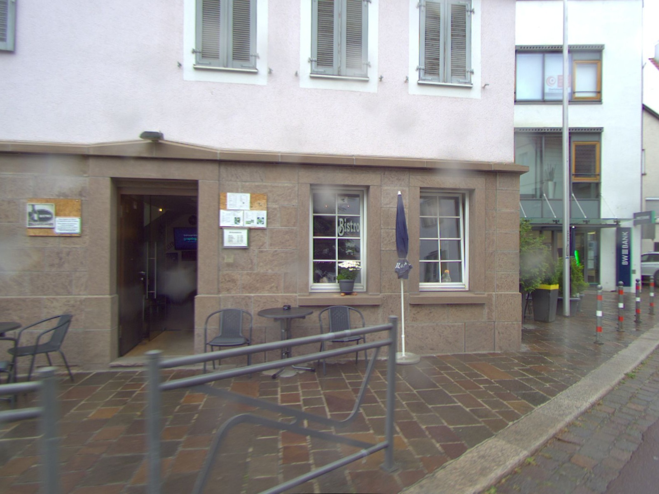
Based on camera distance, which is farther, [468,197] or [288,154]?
[468,197]

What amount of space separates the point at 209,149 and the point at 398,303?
321cm

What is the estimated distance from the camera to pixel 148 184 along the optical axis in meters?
5.39

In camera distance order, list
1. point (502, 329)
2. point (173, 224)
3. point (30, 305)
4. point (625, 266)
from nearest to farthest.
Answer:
point (30, 305)
point (502, 329)
point (173, 224)
point (625, 266)

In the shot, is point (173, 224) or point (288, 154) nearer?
point (288, 154)

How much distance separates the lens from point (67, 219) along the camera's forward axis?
512 centimetres

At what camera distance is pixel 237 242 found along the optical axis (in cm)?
537

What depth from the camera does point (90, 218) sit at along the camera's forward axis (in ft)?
16.9

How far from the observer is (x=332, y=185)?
5.73m

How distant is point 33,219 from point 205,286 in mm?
2207

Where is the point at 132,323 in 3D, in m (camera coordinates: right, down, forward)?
(-2.90, 1.08, 6.04)

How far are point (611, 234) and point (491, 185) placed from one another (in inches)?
517

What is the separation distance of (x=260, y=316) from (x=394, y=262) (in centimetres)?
188

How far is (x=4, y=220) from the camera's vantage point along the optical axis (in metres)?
5.02

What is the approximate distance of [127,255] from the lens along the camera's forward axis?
19.2ft

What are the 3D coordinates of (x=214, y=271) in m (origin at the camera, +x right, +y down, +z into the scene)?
(-1.51, 0.30, 5.35)

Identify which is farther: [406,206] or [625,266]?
[625,266]

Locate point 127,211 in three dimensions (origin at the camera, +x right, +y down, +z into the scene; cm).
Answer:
(-278, -47, 567)

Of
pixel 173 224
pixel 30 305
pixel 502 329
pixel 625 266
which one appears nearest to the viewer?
pixel 30 305

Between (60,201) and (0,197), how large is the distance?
2.21ft

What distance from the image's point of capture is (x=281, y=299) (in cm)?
544

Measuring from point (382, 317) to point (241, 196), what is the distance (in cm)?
249

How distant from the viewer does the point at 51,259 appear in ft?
16.7
